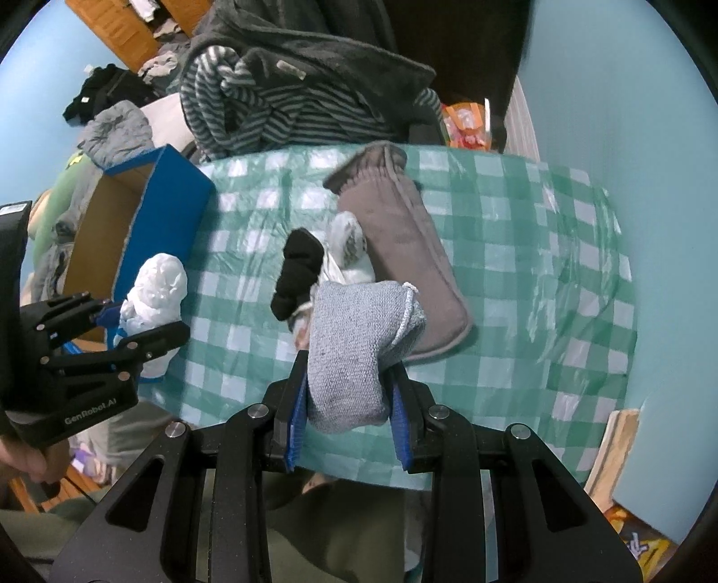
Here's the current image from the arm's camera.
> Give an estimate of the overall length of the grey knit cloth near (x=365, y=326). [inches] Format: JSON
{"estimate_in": 2.2}
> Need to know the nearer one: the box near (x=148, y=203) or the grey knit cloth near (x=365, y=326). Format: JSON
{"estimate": "grey knit cloth"}
